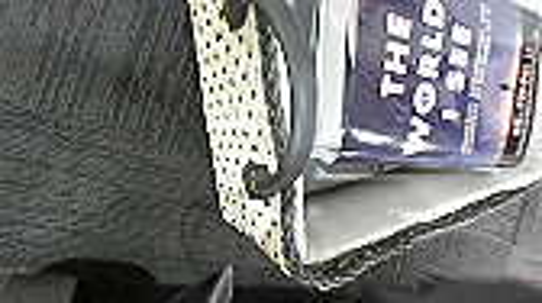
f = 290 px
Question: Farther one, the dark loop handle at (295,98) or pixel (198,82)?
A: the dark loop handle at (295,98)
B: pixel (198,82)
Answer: B

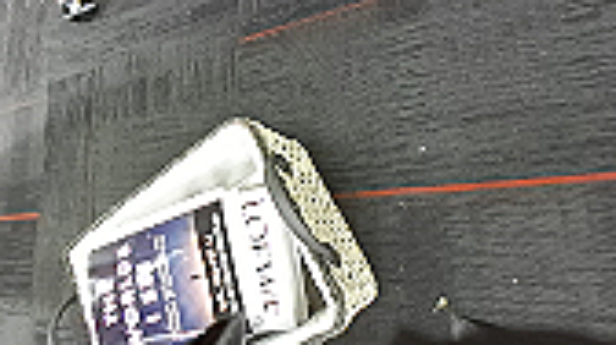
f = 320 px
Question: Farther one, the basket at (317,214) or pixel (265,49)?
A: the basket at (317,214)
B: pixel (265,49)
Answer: B

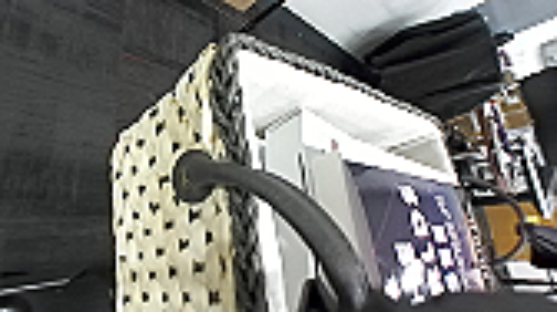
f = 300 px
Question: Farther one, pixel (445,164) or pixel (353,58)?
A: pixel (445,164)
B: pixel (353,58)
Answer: B

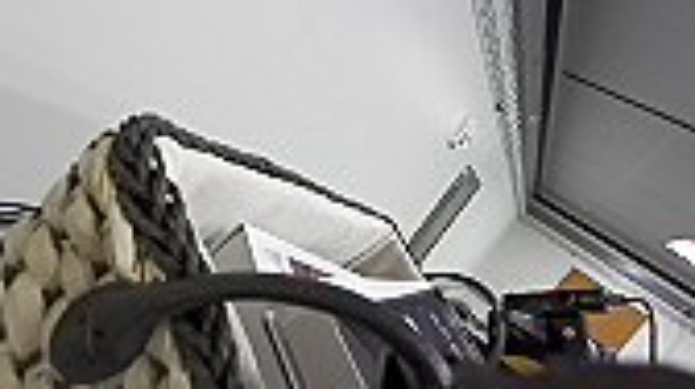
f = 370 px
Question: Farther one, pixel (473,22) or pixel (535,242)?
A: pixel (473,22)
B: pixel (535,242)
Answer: B

